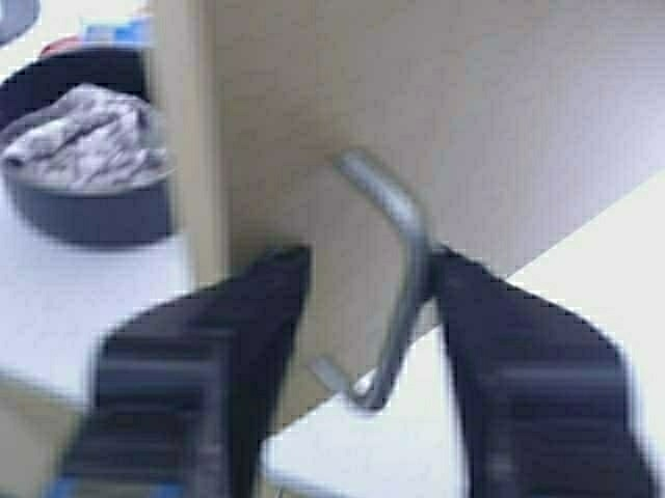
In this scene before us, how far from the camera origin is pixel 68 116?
631 millimetres

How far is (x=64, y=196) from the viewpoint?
53.8 cm

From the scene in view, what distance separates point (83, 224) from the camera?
22.20 inches

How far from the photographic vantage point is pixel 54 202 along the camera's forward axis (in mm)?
546

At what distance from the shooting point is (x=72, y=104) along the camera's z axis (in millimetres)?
639

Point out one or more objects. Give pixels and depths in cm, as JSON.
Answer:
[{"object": "pot", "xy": [94, 203], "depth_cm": 54.7}]

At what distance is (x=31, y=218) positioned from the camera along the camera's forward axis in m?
0.58
